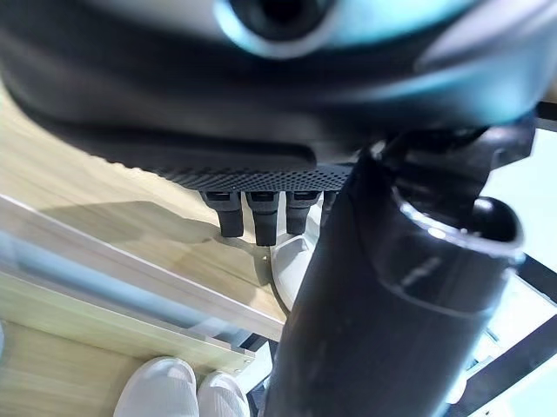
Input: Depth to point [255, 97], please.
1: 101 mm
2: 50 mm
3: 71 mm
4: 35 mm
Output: 2
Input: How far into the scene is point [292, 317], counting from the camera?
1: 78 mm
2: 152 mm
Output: 1
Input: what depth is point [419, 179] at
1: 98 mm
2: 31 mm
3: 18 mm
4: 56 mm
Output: 4
